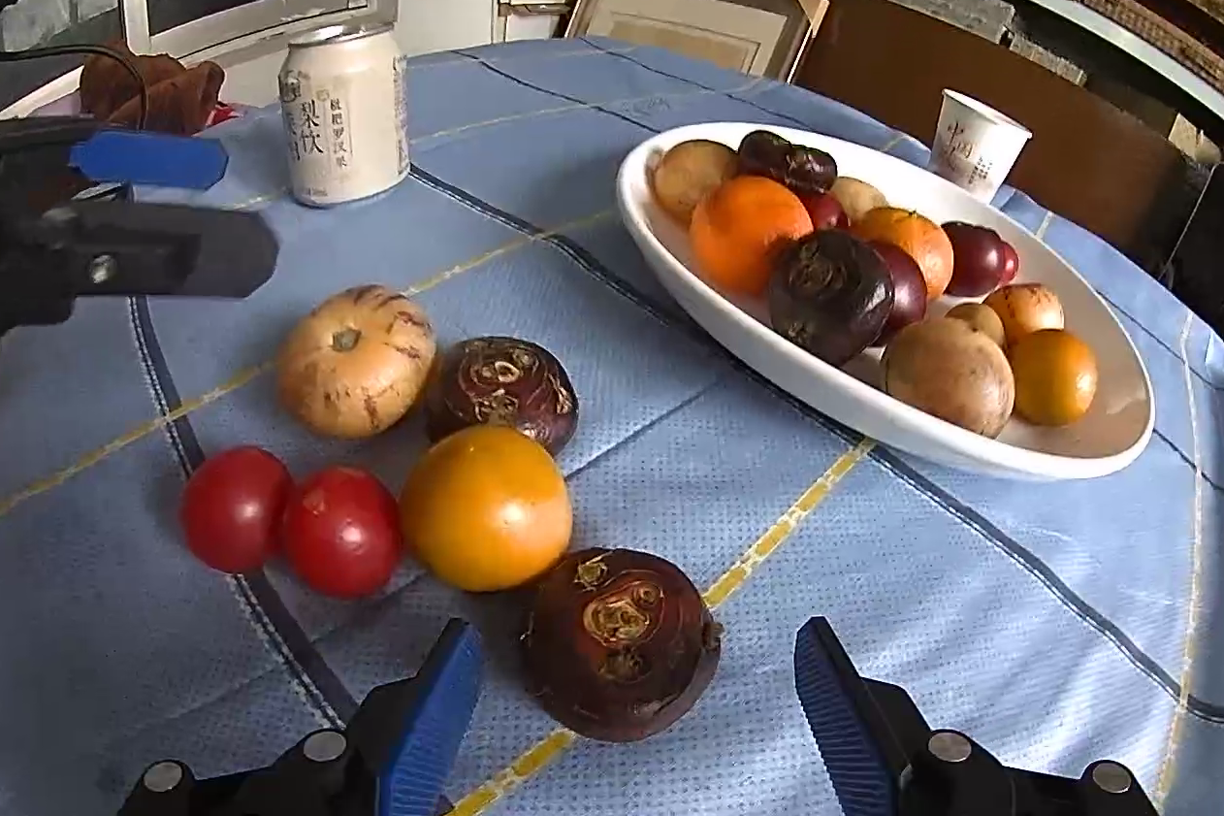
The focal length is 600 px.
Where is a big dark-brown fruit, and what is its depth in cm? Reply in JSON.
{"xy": [624, 636], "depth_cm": 11.6}
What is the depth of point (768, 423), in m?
0.19
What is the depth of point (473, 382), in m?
0.15
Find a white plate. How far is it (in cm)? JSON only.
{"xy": [1109, 439], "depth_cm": 17.2}
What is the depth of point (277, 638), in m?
0.12
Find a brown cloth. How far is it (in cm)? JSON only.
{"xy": [187, 114], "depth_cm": 46.3}
